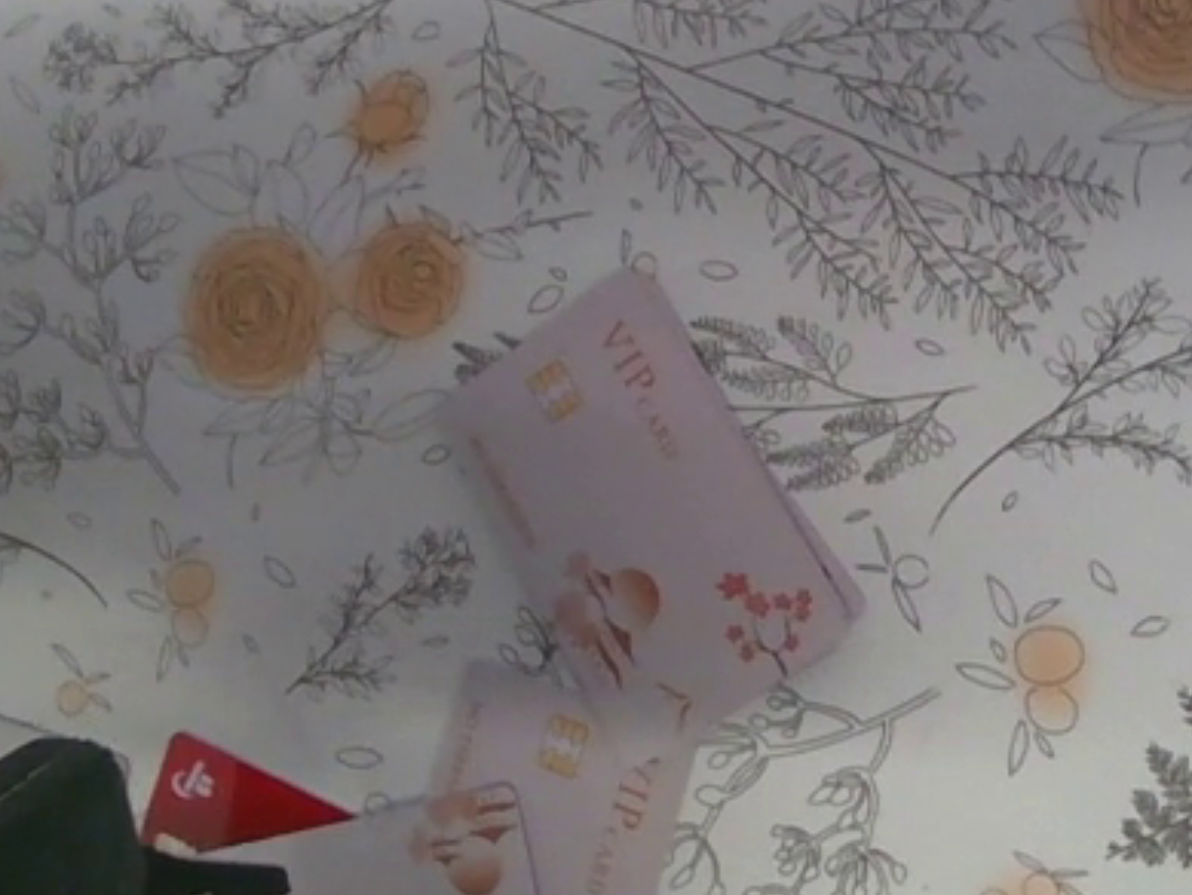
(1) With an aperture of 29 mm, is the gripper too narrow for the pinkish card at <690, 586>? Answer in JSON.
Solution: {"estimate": true}
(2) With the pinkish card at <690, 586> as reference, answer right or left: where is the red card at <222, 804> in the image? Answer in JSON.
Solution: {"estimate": "left"}
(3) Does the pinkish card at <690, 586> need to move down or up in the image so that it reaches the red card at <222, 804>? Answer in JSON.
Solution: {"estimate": "down"}
